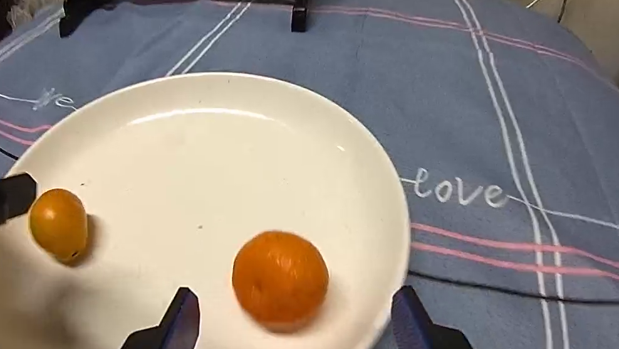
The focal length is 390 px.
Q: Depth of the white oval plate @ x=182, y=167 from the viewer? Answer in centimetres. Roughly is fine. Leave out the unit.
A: 26
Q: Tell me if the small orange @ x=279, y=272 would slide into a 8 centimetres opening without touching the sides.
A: yes
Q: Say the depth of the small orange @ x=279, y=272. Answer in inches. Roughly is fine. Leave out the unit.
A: 6
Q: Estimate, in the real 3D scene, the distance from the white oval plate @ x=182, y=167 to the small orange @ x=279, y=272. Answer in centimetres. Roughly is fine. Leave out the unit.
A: 13
